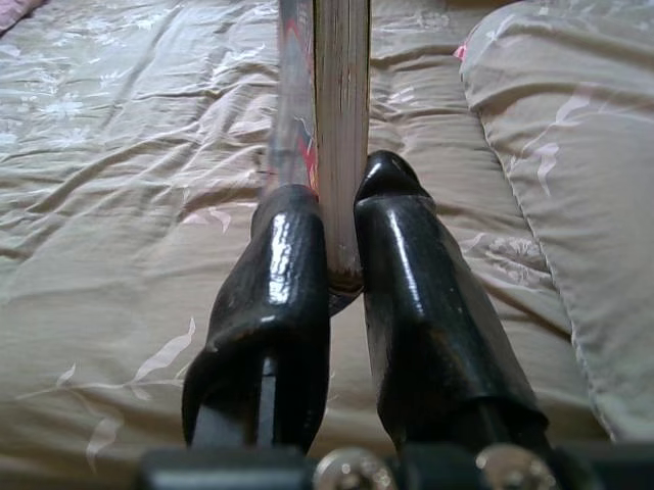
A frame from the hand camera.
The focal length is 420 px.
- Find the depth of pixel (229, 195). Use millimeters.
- 491 millimeters.
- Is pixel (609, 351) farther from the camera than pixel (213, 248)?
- No
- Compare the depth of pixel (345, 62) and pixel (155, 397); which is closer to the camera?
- Pixel (345, 62), it seems.
